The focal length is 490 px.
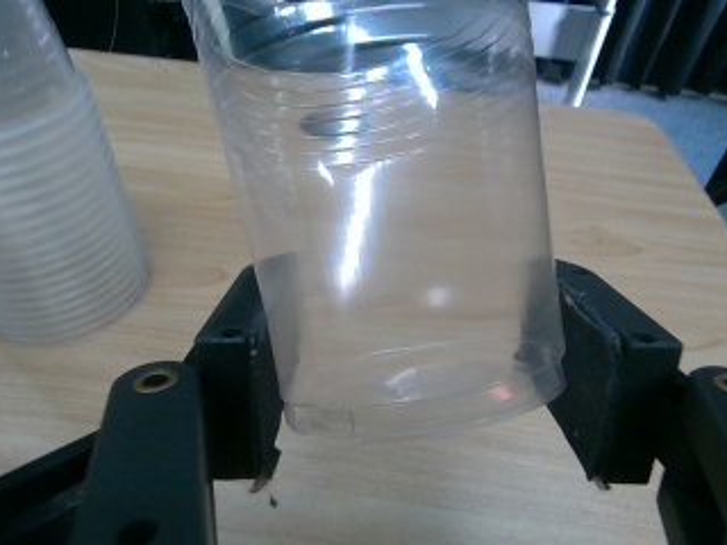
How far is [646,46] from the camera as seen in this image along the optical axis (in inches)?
72.28

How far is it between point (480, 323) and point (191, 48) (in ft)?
6.406

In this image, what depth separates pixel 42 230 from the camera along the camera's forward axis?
0.550 ft

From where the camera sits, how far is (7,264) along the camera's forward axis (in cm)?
17.1

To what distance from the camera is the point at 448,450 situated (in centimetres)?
17.8

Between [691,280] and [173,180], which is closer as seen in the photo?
[691,280]

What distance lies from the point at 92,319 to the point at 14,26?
10.8 cm

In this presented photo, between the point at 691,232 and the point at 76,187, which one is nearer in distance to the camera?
the point at 76,187

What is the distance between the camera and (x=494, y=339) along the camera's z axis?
75 millimetres

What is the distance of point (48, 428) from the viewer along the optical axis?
0.174m

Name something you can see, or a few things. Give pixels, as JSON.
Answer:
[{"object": "single clear cup", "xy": [394, 205]}]

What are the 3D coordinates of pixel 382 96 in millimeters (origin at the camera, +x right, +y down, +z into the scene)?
(3, -24, 68)

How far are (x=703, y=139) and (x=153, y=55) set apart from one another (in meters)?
1.808

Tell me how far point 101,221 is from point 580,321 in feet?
0.563

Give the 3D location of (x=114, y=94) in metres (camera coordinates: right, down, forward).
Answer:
(-0.189, -0.136, 0.373)

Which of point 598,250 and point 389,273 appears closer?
point 389,273

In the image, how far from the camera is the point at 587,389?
81 mm

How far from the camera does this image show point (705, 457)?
6.1 cm
